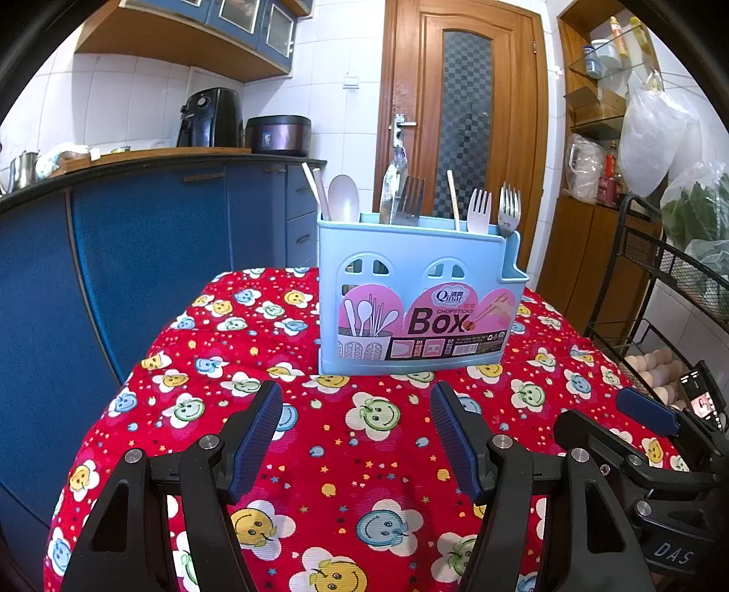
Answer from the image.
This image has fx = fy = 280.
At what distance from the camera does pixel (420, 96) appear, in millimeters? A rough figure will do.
1029 millimeters from the camera.
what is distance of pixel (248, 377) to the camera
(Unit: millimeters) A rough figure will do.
It's about 237 millimeters away.
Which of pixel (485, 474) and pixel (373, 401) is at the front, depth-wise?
Pixel (485, 474) is closest.
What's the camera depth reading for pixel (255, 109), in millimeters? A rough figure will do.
I'd say 1194 millimeters.
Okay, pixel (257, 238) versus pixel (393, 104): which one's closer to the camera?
That would be pixel (257, 238).
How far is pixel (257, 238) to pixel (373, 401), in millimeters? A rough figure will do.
About 831 millimeters apart.
